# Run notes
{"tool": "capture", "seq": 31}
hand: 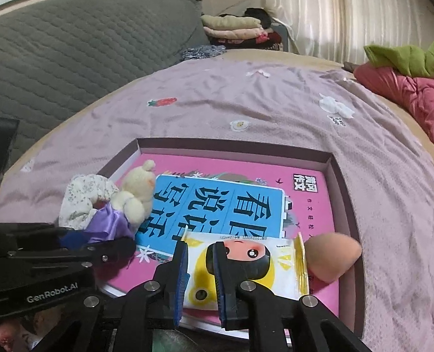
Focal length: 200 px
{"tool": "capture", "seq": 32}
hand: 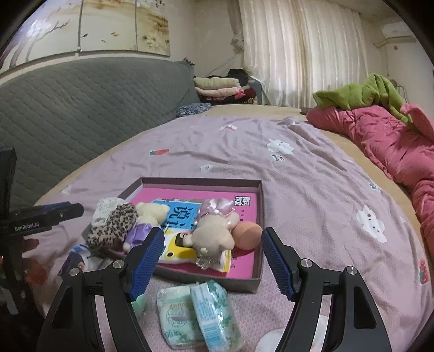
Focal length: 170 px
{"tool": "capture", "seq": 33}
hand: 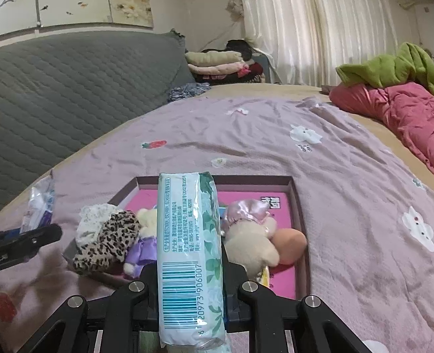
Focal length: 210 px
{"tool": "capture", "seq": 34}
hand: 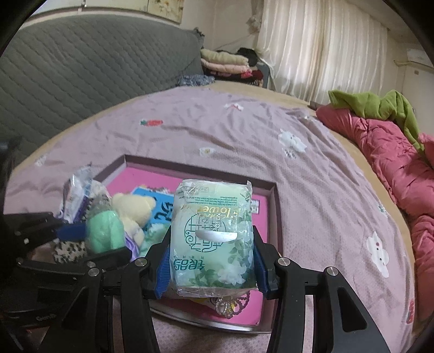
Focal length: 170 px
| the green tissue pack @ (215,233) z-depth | 9 cm |
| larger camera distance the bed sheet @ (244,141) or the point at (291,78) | The point at (291,78) |
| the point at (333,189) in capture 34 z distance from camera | 30 cm |
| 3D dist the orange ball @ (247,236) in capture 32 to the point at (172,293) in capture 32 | 12 cm |
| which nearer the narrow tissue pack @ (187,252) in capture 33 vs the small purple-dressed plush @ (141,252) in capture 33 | The narrow tissue pack |
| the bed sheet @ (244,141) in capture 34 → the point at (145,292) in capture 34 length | 40 cm |
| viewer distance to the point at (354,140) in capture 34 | 61 cm |
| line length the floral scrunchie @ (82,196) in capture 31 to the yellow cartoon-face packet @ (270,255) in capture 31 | 20 cm |
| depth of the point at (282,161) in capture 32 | 44 cm |
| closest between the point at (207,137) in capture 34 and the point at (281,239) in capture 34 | The point at (281,239) in capture 34 |
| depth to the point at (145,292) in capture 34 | 6 cm |
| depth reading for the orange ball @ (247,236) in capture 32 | 21 cm |
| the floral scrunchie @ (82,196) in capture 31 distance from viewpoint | 19 cm |
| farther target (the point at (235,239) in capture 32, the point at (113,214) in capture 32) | The point at (113,214) in capture 32 |
